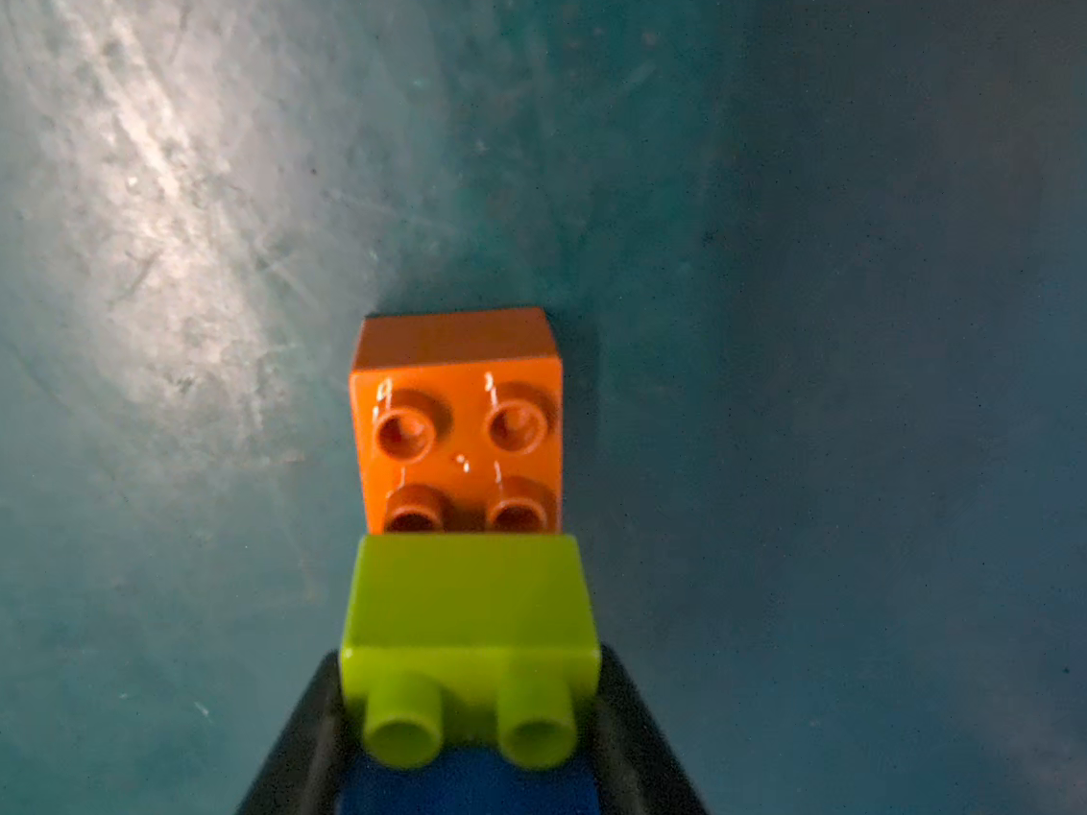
Question: The lime green brick @ (471, 656) — how wide is it in reality?
Answer: 32 millimetres

Question: What distance separates the orange brick @ (458, 379) from the camera?
Answer: 96 millimetres

Question: I want to know how far the lime green brick @ (471, 656) is from the camera.
Answer: 79 millimetres

